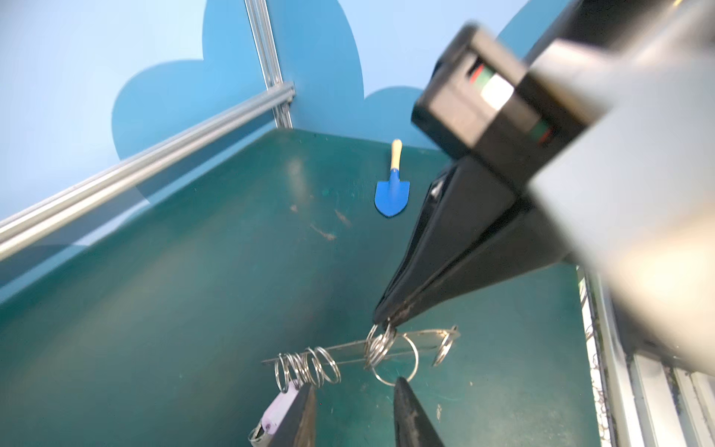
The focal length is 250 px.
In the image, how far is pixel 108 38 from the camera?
0.386 m

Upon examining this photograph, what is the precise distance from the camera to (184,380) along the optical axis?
26.6 cm

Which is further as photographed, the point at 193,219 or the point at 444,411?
the point at 193,219

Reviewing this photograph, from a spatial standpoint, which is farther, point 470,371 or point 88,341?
point 88,341

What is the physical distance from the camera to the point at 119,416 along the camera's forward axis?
247mm

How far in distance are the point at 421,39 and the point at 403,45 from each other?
35 mm

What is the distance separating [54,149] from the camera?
1.205 ft

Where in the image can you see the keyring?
(379, 348)

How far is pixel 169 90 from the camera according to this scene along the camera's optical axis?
47.2 cm

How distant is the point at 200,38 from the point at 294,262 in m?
0.477

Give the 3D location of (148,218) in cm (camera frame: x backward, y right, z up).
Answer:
(-46.6, -37.9, 5.4)

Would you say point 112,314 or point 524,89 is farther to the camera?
point 112,314

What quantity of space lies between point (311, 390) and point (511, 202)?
91 mm

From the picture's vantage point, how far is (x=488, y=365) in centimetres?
25.5

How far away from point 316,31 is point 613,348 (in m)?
0.712

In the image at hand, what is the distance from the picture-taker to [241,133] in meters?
0.620

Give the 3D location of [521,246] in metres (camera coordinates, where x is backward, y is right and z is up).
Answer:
(-0.087, 0.059, 0.001)

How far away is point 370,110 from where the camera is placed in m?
0.610
